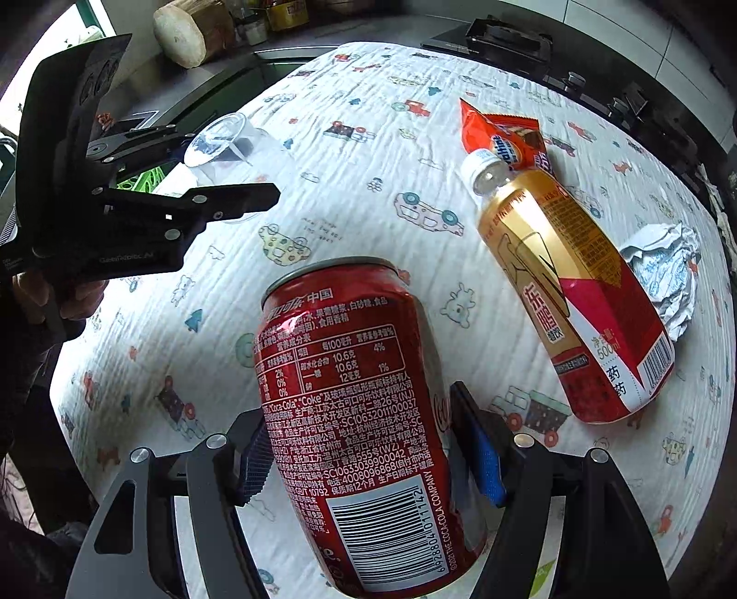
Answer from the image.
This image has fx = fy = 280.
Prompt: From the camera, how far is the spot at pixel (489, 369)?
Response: 15.5 centimeters.

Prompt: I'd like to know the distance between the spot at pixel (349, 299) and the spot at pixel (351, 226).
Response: 13.5 centimeters.

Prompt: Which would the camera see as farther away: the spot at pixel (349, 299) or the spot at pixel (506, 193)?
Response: The spot at pixel (506, 193).

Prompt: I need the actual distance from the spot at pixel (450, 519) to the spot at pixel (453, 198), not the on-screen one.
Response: 20.3 centimeters.

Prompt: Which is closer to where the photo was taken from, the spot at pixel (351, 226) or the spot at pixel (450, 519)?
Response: The spot at pixel (450, 519).

